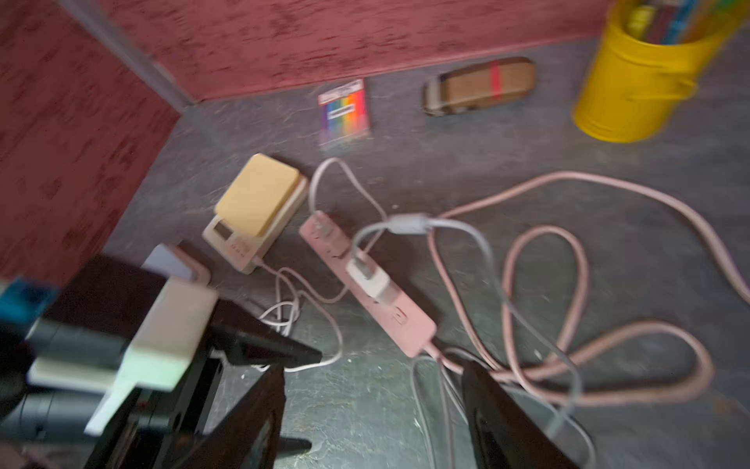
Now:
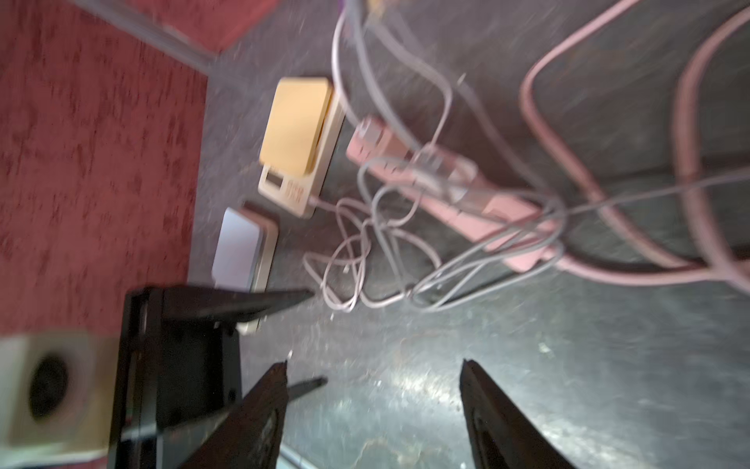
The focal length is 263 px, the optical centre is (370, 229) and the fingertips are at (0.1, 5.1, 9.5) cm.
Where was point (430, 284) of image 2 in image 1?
[342, 357]
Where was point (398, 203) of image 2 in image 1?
[330, 284]
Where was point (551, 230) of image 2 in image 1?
[432, 330]
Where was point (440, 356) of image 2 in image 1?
[338, 425]
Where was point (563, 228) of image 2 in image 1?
[439, 330]
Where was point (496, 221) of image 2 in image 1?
[397, 316]
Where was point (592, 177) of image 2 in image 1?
[460, 299]
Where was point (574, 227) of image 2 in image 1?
[446, 331]
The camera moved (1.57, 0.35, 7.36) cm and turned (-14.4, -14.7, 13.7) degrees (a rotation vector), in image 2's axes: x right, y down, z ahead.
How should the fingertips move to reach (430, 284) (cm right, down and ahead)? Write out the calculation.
Same point in image 1: (342, 357)
Lens distortion: small
Corrected for the turn = (342, 357) rotated by (14.4, 14.7, -13.7) degrees = (431, 279)
Shift in y = 279 − 284 = -5 px, too small to triangulate
Estimated depth ≈ 26.1 cm
Right of the camera ≈ 6.0 cm
Down from the camera ≈ 5.0 cm
Offset = (right, down, depth) − fingertips = (6.0, 5.0, 26.1) − (0.1, 5.1, 9.5) = (5.9, -0.1, 16.6) cm
Would closing now pinch that exact spot? no
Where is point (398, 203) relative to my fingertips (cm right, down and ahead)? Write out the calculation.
Same point in image 1: (330, 284)
Lens distortion: small, but non-square pixels can throw off triangulation
Estimated depth ≈ 30.6 cm
Right of the camera = (x − centre x) × depth / focal length = (398 − 370) × 30.6 / 263 = 3.3 cm
Down from the camera = (y − centre y) × depth / focal length = (203 − 229) × 30.6 / 263 = -3.0 cm
Offset = (right, down, depth) − fingertips = (3.3, -3.0, 30.6) − (0.1, 5.1, 9.5) = (3.2, -8.1, 21.1) cm
Would closing now pinch that exact spot? no
